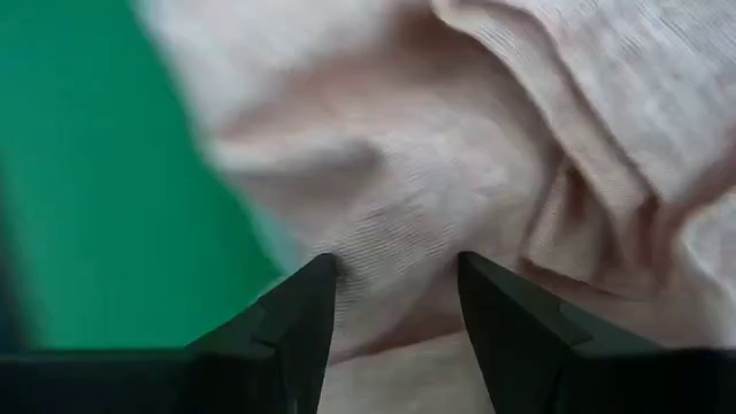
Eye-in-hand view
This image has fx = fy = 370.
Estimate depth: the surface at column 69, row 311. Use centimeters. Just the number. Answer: 23.6
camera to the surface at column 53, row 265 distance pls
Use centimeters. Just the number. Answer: 23.5
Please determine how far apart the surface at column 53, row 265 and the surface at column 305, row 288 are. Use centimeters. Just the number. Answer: 24.5
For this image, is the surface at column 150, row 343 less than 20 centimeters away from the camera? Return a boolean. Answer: false
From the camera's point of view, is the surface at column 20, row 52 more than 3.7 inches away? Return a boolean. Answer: true
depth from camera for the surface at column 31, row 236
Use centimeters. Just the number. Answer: 23.4
